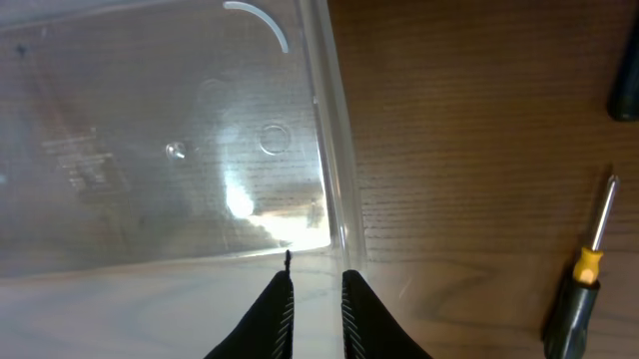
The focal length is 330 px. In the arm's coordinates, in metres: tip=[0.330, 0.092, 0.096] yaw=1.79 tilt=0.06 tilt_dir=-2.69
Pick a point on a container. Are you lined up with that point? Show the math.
Container: at (178, 158)
Where the gripper would land: (320, 169)
Error right in the image ~ -0.087 m
Error up in the image ~ 0.007 m
Image right, in the arm's axes = (cos(yaw), sin(yaw)) = (cos(1.79), sin(1.79)) = (-0.217, 0.976)
Image up, in the arm's axes = (-sin(yaw), cos(yaw)) = (-0.976, -0.217)
Move = error right * image right + error up * image up = -0.087 * (-0.217, 0.976) + 0.007 * (-0.976, -0.217) = (0.012, -0.086) m
New position = tip + move = (0.330, 0.092) + (0.012, -0.086) = (0.342, 0.006) m
Length of the move = sqrt(0.012**2 + (-0.086)**2) = 0.087 m
Lined up (within 0.02 m)? 0.087 >= 0.02, so no
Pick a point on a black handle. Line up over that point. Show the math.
Black handle: at (566, 328)
Where the gripper would land: (320, 169)
Error right in the image ~ 0.170 m
Error up in the image ~ -0.110 m
Image right, in the arm's axes = (cos(yaw), sin(yaw)) = (cos(1.79), sin(1.79)) = (-0.217, 0.976)
Image up, in the arm's axes = (-sin(yaw), cos(yaw)) = (-0.976, -0.217)
Move = error right * image right + error up * image up = 0.170 * (-0.217, 0.976) + (-0.110) * (-0.976, -0.217) = (0.070, 0.190) m
New position = tip + move = (0.330, 0.092) + (0.070, 0.190) = (0.400, 0.282) m
Length of the move = sqrt(0.070**2 + 0.190**2) = 0.202 m
Lined up to begin with (within 0.02 m)? 0.202 >= 0.02, so no
